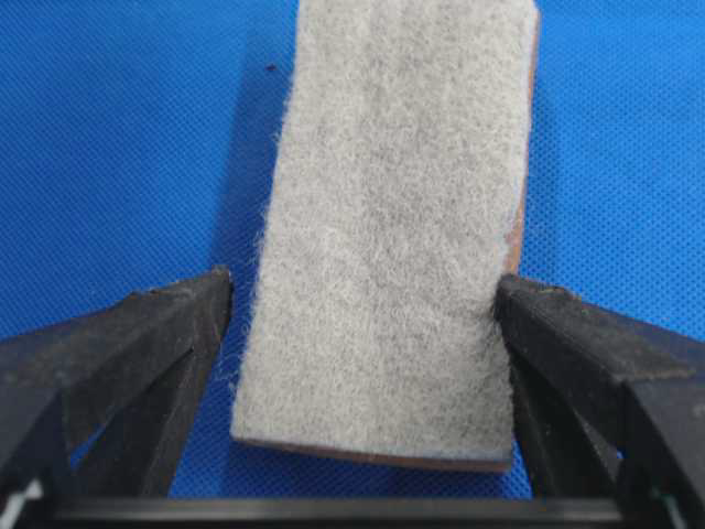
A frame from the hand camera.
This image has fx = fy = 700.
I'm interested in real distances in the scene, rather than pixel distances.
**Question:** I'd like to know the distance between point <424, 297> and point <138, 472>.
**Answer:** Straight line: 61 millimeters.

**Question:** I'd like to know the distance between point <609, 345> and point <188, 81>.
**Answer:** Straight line: 141 millimeters.

**Question:** I'd like to know the distance between point <585, 166> and point <346, 271>.
**Answer:** Straight line: 79 millimeters.

**Question:** From where this photo was taken, how far away is point <138, 472>?
**Answer:** Roughly 125 millimeters.

**Question:** Point <585, 166> vs point <424, 297>: is the first one nearer the camera?
**Answer:** no

**Question:** Can you tell how far point <609, 345> is from the camera?
**Answer:** Close to 106 millimeters.

